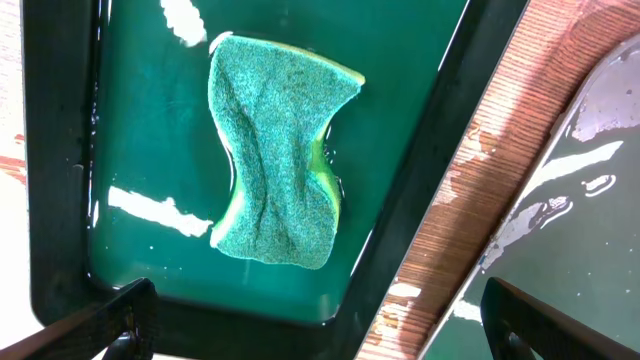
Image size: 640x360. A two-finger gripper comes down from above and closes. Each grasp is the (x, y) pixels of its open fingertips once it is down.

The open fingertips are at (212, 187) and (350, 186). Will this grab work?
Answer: Yes

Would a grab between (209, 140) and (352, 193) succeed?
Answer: Yes

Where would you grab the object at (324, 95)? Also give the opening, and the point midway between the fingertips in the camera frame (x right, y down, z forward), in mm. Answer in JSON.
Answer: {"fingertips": [[208, 148], [355, 161]], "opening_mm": 82, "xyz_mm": [-21, -15, 181]}

